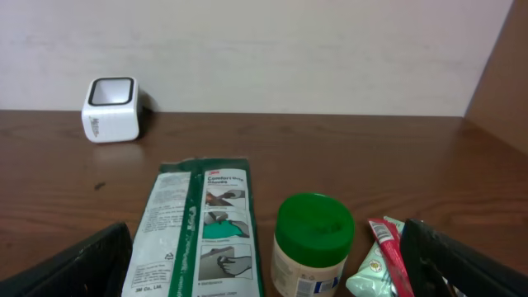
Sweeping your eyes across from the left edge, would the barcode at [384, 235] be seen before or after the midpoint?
after
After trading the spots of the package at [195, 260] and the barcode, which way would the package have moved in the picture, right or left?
right
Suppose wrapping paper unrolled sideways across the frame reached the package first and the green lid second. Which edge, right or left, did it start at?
left
